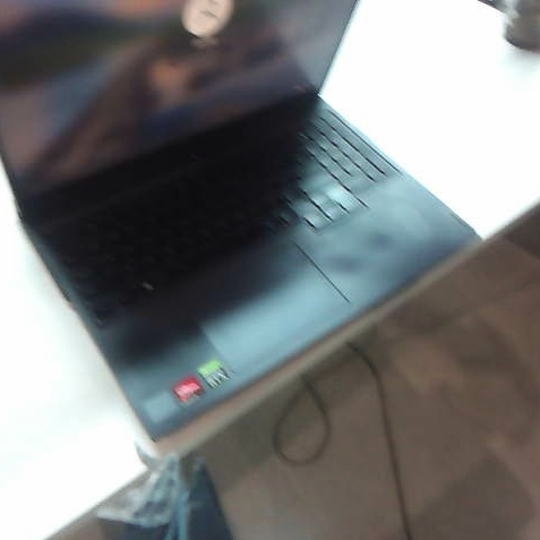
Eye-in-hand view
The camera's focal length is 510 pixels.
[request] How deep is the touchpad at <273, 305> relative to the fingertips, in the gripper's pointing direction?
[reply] 0.295 m more.
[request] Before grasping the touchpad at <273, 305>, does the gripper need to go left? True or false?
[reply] false
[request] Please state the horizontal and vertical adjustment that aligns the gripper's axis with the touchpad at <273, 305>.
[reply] It's 0.039 m right and 0.150 m down in the gripper's frame.
